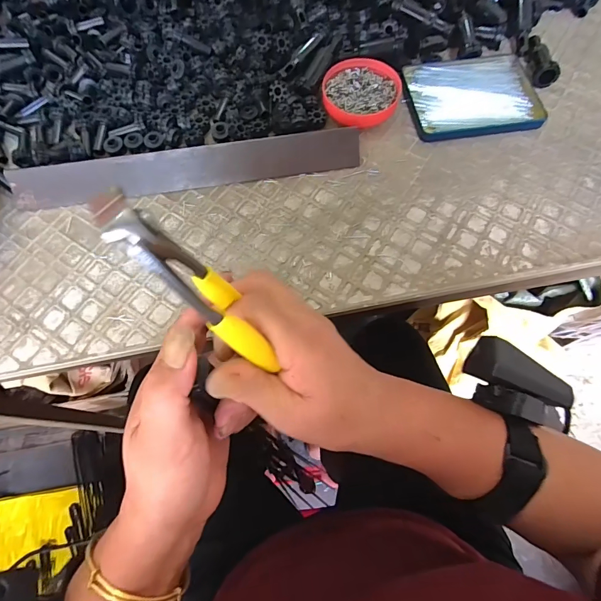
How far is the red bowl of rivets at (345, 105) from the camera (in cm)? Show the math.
Endpoints: (321, 90), (402, 90)
Physical span: about 8.3 cm
Apparent span = 402 - 321 = 81 px
Focal length: about 380 px
Depth = focal length * physical span / apparent span = 380 * 8.3 / 81 = 38.9 cm
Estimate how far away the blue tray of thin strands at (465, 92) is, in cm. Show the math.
Endpoints: (409, 108), (537, 92)
Physical span: about 13.4 cm
Apparent span = sqrt((537 - 409)^2 + (108 - 92)^2) = 129 px
Depth = focal length * physical span / apparent span = 380 * 13.4 / 129 = 39.5 cm
